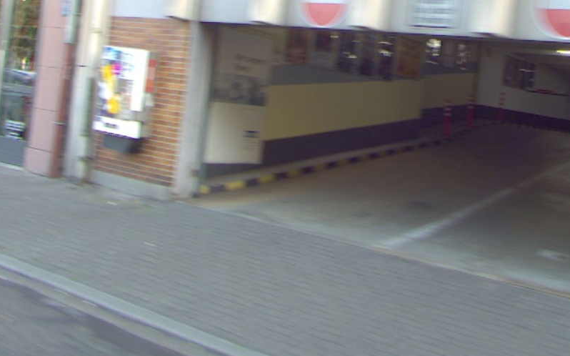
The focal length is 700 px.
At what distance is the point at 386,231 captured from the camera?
25.6 feet

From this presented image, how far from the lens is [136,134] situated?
865 cm

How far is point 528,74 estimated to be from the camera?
21.5 metres

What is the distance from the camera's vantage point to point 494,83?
64.3 ft

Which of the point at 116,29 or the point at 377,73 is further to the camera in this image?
the point at 377,73

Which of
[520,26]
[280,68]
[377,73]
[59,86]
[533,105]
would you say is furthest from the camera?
[533,105]

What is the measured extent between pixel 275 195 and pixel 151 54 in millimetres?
2365

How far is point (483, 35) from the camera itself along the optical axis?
19.6 ft

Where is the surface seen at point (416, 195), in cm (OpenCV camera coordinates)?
(184, 24, 976)

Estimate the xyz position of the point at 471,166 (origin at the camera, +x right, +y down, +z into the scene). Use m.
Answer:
(3.25, -0.19, 12.07)

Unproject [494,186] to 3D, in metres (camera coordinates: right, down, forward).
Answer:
(3.16, 0.12, 10.43)

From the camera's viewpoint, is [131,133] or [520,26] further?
[131,133]

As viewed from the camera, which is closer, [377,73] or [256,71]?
[256,71]

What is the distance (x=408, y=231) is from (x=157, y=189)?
308cm

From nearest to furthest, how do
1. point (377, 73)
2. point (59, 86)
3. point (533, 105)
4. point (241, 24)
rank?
point (241, 24)
point (59, 86)
point (377, 73)
point (533, 105)

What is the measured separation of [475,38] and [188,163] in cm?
394

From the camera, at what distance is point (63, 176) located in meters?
9.83

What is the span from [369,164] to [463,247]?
4.69m

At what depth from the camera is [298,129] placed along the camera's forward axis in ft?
36.8

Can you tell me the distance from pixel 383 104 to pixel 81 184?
5.88 m

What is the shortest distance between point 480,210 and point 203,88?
3783 mm

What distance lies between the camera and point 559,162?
12982mm

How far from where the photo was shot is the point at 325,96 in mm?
11605
